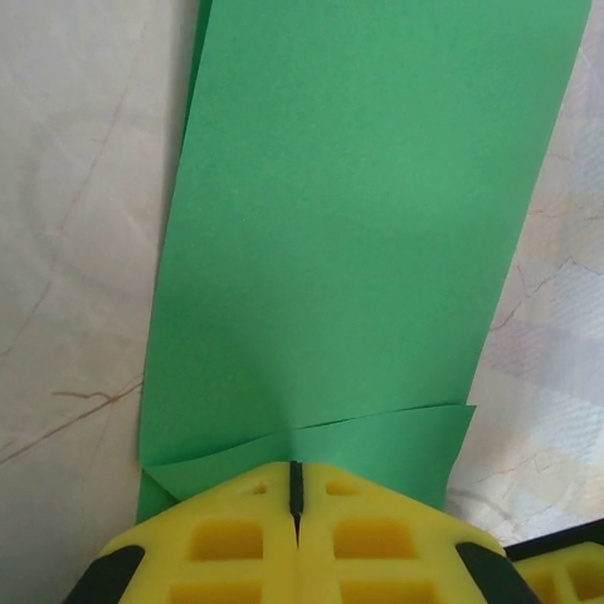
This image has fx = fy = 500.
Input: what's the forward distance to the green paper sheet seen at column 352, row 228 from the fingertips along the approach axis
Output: Something like 1.8 centimeters.
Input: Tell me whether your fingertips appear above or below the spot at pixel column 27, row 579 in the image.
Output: In the image, the fingertips are above the spot at pixel column 27, row 579.
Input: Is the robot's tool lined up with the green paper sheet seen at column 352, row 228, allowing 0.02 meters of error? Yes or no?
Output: No.
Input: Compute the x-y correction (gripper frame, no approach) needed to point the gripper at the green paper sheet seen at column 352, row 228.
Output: It's 1.0 centimeters to the right and 4.5 centimeters up in the gripper's frame.
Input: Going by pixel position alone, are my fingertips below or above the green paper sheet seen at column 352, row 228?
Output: The fingertips appear below the green paper sheet seen at column 352, row 228 in the shot.
